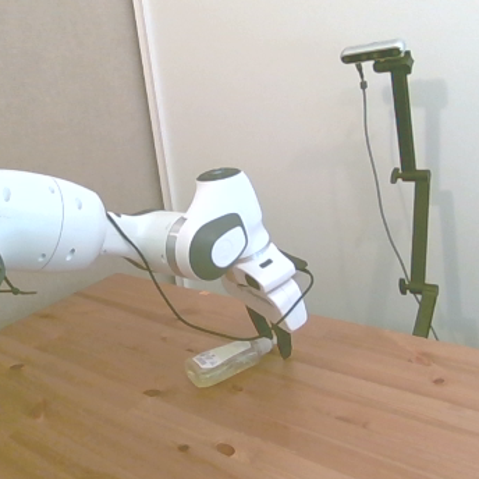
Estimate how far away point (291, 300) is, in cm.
81.3
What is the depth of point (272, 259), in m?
0.833
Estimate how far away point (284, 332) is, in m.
0.895
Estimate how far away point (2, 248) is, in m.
0.540
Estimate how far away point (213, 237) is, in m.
0.745
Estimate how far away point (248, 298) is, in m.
0.914
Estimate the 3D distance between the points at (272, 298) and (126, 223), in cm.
24.0
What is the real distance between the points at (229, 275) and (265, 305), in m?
0.075
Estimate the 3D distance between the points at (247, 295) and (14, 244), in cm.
46.3
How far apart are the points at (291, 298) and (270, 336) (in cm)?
17.7
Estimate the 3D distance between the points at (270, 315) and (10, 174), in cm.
47.2
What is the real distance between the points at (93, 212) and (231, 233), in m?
0.227
